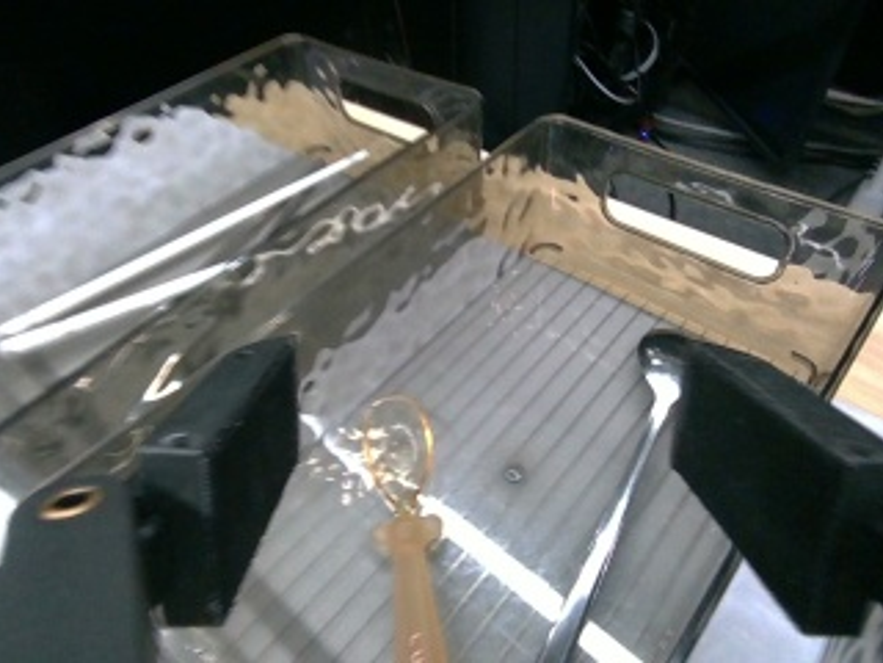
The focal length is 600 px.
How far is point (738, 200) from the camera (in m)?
0.24
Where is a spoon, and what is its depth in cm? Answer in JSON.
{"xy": [395, 426], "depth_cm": 25.8}
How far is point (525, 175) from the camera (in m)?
0.29
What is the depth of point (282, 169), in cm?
39.9
